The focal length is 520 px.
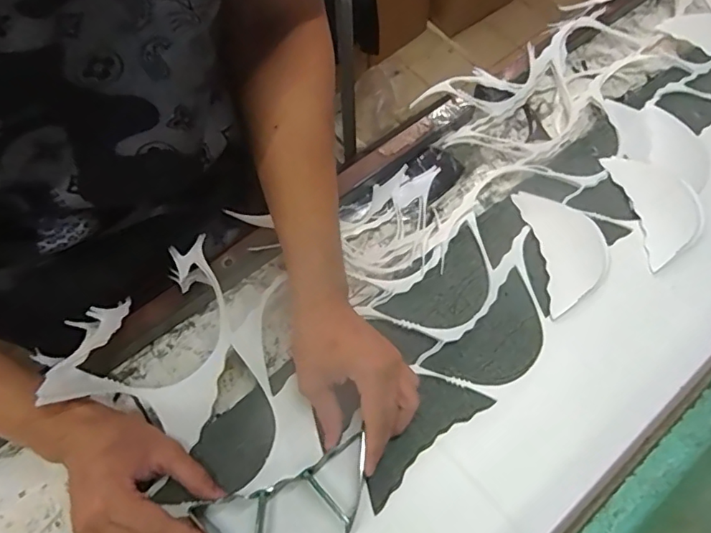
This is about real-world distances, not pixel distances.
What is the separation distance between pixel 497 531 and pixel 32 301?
1.405 feet

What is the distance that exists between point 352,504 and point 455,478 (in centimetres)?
8.8

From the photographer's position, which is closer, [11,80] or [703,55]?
[11,80]

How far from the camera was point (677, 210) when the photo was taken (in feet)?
1.70

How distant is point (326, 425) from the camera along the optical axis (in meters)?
0.44

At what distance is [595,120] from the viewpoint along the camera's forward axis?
0.60m

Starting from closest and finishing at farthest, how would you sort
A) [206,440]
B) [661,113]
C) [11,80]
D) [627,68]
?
[11,80], [206,440], [661,113], [627,68]

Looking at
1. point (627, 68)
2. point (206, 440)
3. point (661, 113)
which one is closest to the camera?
point (206, 440)

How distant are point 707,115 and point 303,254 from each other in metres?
0.51

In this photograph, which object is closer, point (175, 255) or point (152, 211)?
point (152, 211)

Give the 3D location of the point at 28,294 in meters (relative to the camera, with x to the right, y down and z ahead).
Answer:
(-0.265, 0.023, 0.449)

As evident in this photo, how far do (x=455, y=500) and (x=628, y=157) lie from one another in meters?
0.40

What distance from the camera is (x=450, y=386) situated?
469mm

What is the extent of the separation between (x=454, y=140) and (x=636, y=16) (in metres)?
0.35

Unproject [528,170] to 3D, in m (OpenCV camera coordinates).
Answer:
(0.190, -0.105, 0.562)

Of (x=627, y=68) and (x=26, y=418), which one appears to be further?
(x=627, y=68)

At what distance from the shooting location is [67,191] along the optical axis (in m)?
0.35

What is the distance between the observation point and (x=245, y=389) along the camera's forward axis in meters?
0.50

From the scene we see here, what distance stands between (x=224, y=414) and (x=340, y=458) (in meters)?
0.11

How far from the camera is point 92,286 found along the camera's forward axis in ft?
1.50

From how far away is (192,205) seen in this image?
1.440 ft

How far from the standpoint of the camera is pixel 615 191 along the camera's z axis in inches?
21.45

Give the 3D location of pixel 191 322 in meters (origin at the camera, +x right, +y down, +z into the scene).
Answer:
(-0.159, 0.055, 0.527)
